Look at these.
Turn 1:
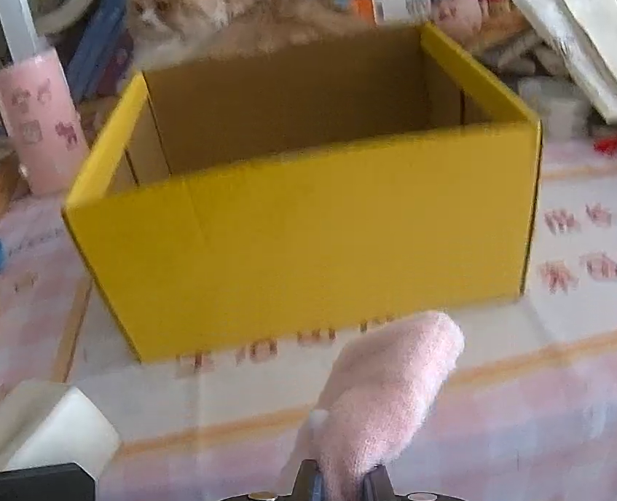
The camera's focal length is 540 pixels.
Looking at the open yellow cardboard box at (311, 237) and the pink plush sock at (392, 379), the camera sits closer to the pink plush sock.
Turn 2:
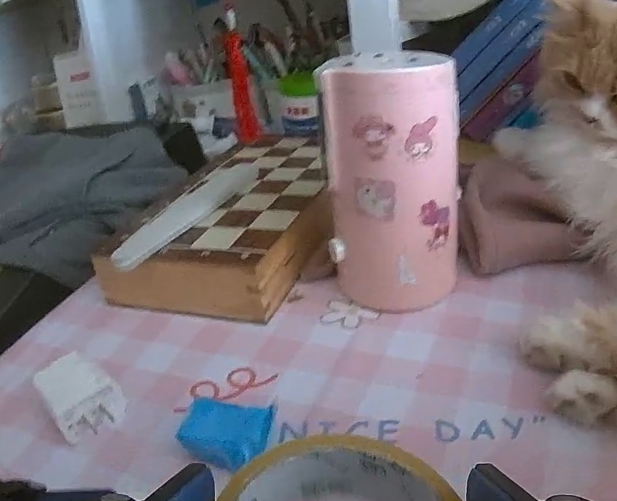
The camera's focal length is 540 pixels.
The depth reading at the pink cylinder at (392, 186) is 31.7 cm.
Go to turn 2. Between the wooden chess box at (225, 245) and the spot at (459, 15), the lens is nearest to the wooden chess box at (225, 245).
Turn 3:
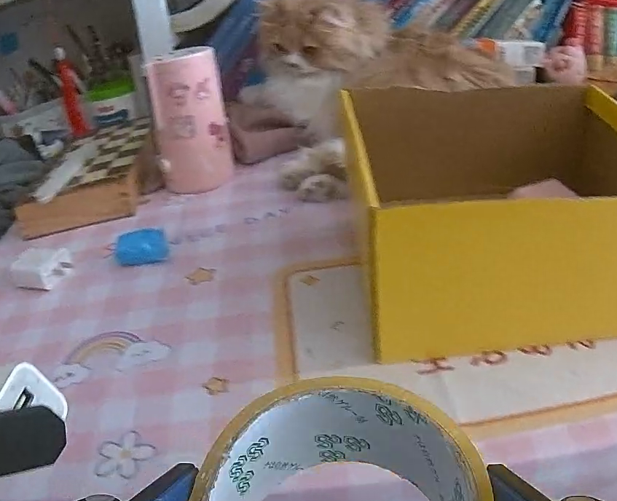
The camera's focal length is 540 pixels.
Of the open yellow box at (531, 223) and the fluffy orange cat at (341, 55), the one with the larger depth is the fluffy orange cat.
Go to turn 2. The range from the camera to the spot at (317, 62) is 67.9 cm.
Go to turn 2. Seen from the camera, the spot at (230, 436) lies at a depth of 25.1 cm.
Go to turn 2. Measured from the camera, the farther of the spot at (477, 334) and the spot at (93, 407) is the spot at (477, 334).
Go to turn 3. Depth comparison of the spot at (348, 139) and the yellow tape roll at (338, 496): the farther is the spot at (348, 139).
